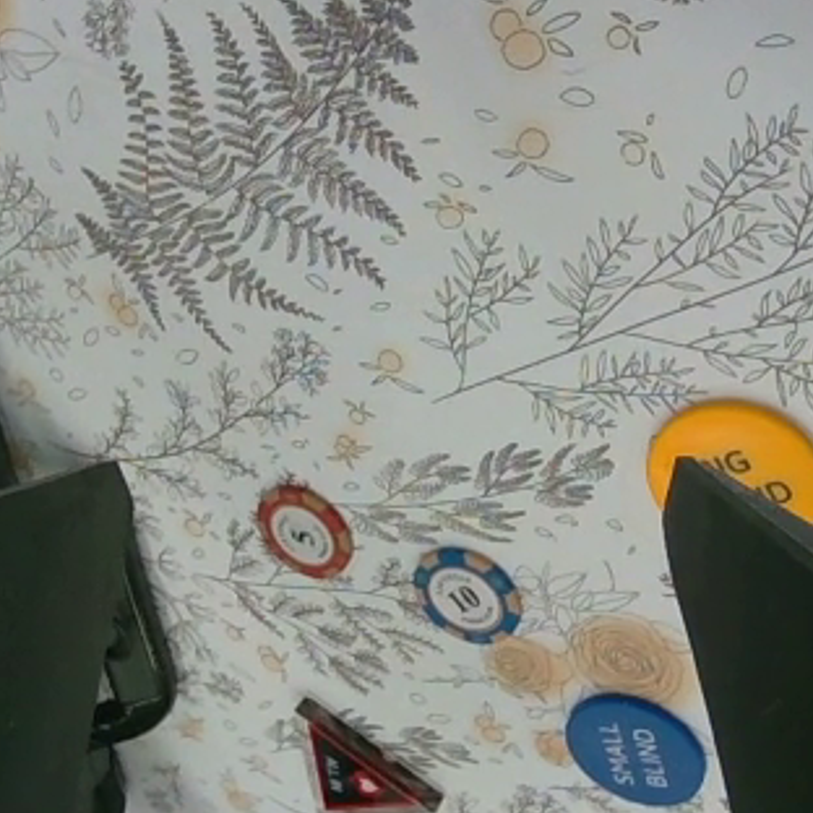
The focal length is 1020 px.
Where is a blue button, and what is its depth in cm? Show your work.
Location: (634, 749)
Opposite edges: (569, 717), (702, 783)
Size in the image = sqrt((702 - 569)**2 + (783 - 717)**2) = 148 px
Physical size ~ 4.9 cm
Distance from the camera = focal length * physical size / size in the image = 1020 * 4.9 / 148 = 33.8 cm
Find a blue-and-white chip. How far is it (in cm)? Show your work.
Location: (467, 592)
Opposite edges: (418, 570), (520, 621)
Size in the image = sqrt((520 - 418)**2 + (621 - 570)**2) = 114 px
Physical size ~ 3.9 cm
Distance from the camera = focal length * physical size / size in the image = 1020 * 3.9 / 114 = 34.9 cm
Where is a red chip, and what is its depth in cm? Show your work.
Location: (303, 532)
Opposite edges: (265, 499), (345, 565)
Size in the image = sqrt((345 - 265)**2 + (565 - 499)**2) = 104 px
Physical size ~ 3.8 cm
Distance from the camera = focal length * physical size / size in the image = 1020 * 3.8 / 104 = 37.3 cm
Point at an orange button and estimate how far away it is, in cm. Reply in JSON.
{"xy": [738, 436], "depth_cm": 27.5}
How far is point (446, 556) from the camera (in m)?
0.35
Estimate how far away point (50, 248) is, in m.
0.37
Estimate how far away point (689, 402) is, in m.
0.28
